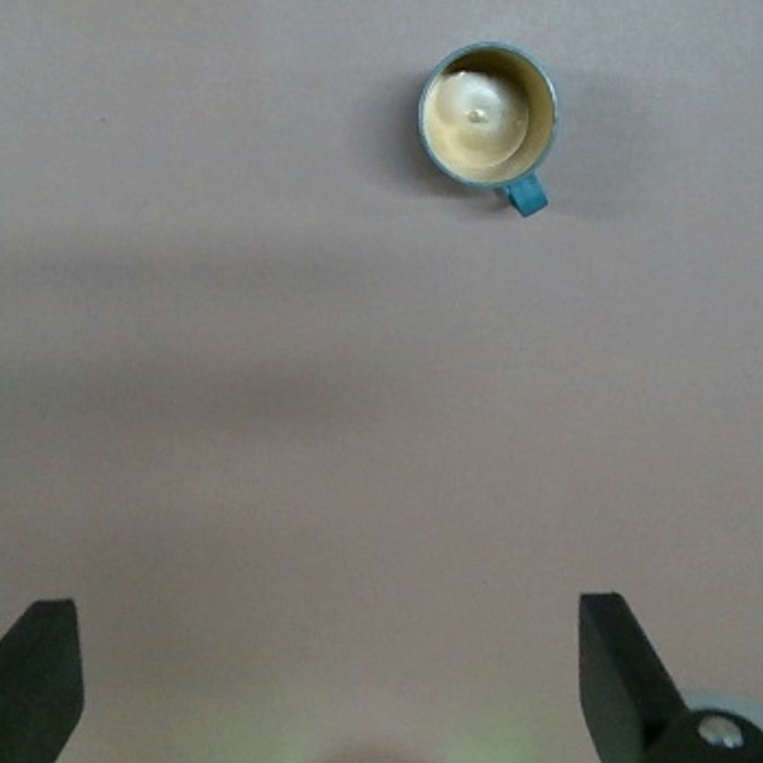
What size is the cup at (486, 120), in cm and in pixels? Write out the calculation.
Actual span ≈ 9.4 cm
Edges: (478, 188), (497, 42)
Apparent span = √((497 - 478)² + (188 - 42)²) = 147 px
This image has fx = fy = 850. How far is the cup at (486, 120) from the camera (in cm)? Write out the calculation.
Distance from the camera = focal length × actual span / apparent span = 850 × 9.4 / 147 = 54.4 cm
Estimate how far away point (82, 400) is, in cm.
64.1
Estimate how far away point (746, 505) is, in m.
0.639
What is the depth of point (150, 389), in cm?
63.7
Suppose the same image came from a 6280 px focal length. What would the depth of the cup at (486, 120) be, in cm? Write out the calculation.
Distance from the camera = focal length × actual span / apparent span = 6280 × 9.4 / 147 = 401.6 cm
